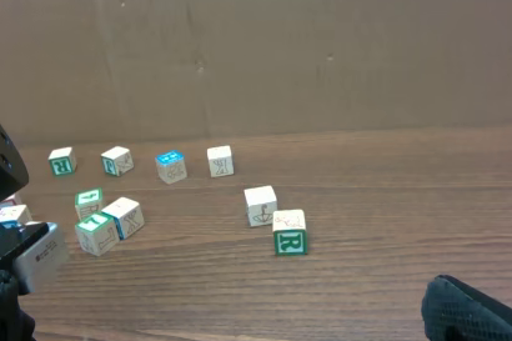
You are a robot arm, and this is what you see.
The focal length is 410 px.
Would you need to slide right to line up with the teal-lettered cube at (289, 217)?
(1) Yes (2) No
1
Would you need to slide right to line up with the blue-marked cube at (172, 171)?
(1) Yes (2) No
2
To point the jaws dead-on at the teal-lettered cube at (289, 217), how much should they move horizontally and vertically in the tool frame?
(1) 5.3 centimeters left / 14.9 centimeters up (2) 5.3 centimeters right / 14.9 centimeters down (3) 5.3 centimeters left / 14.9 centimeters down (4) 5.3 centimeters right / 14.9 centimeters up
2
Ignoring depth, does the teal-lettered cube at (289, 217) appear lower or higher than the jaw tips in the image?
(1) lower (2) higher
2
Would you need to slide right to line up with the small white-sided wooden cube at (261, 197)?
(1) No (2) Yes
2
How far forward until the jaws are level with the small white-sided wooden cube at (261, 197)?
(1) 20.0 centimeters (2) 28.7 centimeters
2
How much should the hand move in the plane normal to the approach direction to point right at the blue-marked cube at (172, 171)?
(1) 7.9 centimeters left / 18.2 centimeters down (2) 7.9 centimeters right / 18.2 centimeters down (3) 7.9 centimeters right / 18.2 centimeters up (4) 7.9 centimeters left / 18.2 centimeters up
1
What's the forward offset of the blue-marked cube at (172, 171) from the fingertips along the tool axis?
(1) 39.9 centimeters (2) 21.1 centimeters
1
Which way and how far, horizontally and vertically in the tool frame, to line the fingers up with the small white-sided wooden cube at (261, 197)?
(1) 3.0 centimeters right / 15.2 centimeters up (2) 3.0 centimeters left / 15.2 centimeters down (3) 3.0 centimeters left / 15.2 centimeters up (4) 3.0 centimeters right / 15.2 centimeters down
4
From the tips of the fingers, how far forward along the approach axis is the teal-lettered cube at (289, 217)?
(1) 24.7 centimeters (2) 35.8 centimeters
1
